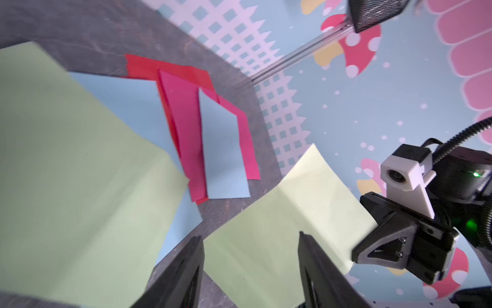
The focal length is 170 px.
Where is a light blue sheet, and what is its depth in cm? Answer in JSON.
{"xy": [226, 179], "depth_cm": 35.9}
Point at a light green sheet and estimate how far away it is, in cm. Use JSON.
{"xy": [93, 187], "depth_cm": 16.4}
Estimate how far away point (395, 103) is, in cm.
61.5
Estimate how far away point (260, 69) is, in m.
0.769
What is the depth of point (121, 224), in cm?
17.6
